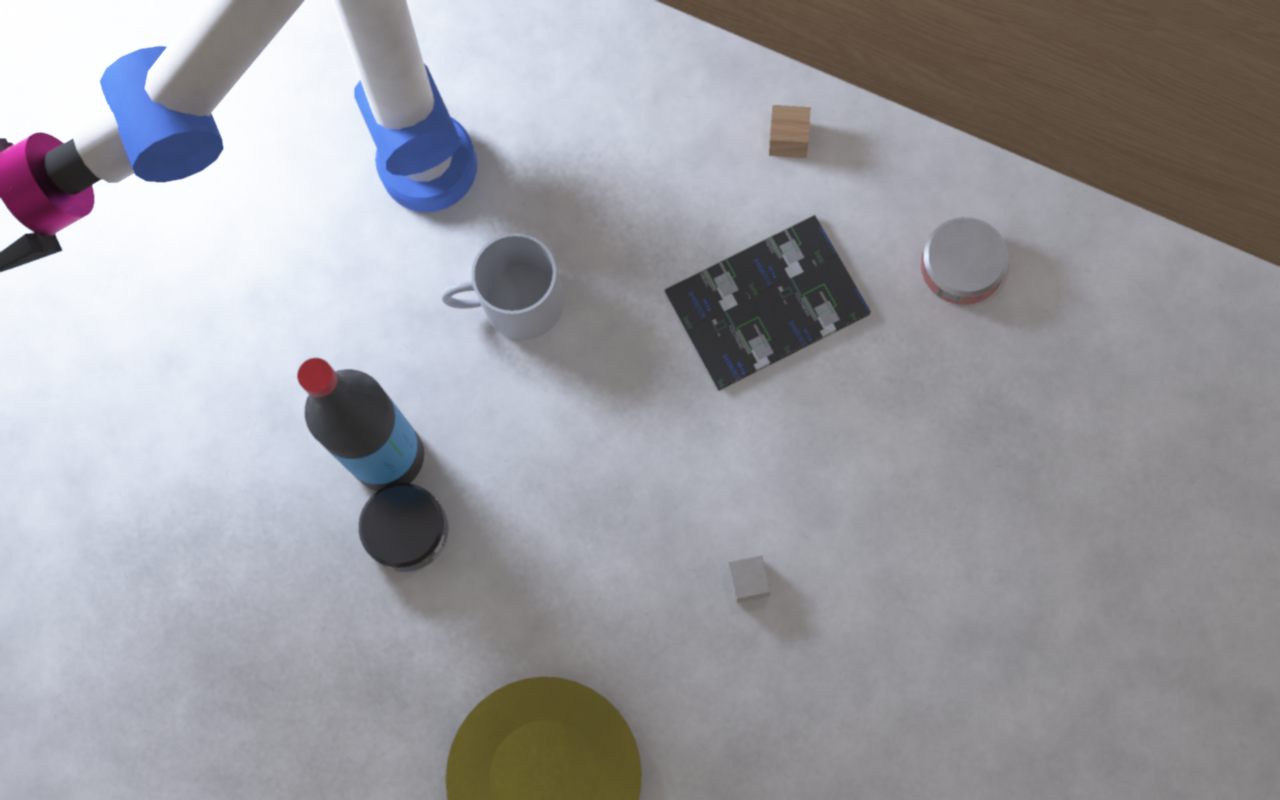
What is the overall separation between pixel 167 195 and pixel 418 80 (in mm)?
389

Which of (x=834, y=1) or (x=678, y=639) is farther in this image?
(x=834, y=1)

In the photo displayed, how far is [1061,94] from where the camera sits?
7.777 feet

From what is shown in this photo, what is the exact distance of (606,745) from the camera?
1.559 metres

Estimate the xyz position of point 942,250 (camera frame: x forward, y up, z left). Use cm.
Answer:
(164.3, 15.1, -30.5)

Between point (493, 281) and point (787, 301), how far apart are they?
305mm

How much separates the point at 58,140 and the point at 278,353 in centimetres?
33.9

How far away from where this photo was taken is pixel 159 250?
1725 millimetres

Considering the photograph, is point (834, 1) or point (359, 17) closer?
point (359, 17)

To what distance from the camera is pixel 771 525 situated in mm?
1615

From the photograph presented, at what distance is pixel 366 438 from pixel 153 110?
33.6cm

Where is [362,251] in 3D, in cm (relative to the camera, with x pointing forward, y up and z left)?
(171.3, 15.6, 29.2)

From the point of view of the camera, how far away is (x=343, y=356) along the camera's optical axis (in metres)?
1.684

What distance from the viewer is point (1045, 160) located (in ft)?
7.695

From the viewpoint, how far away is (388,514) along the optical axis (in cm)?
160.2

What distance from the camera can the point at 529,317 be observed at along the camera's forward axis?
1.613 metres

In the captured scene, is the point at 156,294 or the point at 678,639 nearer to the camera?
the point at 678,639
